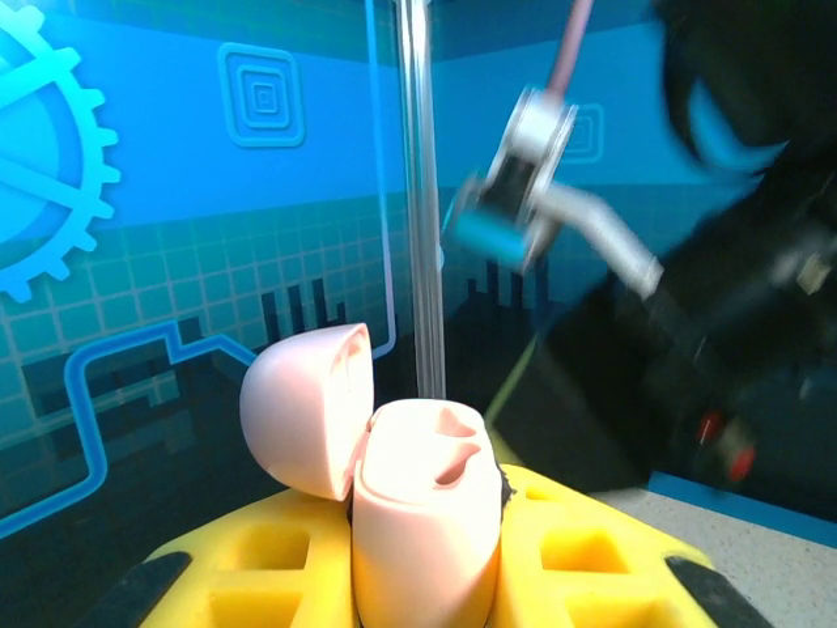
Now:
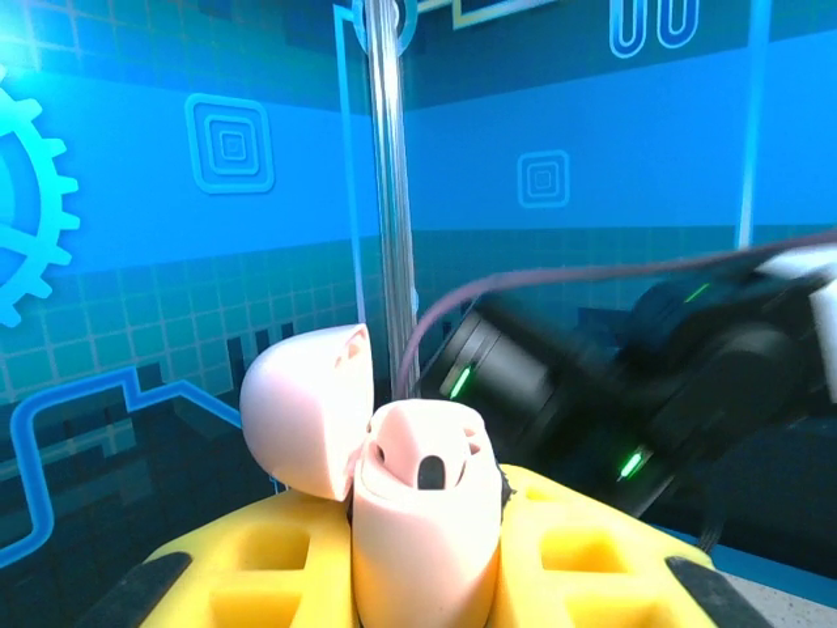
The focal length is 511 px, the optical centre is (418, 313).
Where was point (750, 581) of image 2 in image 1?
[770, 529]
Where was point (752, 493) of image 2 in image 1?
[773, 446]
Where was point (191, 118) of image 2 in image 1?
[223, 69]
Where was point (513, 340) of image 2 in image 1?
moved
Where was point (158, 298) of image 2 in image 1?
[196, 253]
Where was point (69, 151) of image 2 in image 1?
[108, 102]
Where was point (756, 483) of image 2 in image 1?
[778, 437]
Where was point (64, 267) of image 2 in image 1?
[107, 220]
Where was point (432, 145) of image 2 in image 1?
[460, 99]
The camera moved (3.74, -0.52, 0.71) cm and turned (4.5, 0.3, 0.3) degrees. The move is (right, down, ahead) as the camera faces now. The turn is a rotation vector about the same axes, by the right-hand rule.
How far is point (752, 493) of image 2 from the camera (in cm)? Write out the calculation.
In image 1: (773, 446)
Lens distortion: small
Without the rotation = (773, 446) rotated by (-4.5, -0.3, -0.3) degrees = (778, 487)
Parallax in x = 778 - 752 = 26 px
Pixels from centre = 778 - 418 = 360 px
Depth = (focal length * move right - pixels from centre * move ahead) / parallax = (511 * 3.74 - 360 * 0.71) / 26 = (1911.14 - 255.6) / 26 = 1655.54 / 26 = 63.7 cm
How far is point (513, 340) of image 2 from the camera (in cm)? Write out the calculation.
In image 1: it moved, so can't triangulate
Estimated depth: about 22.9 cm
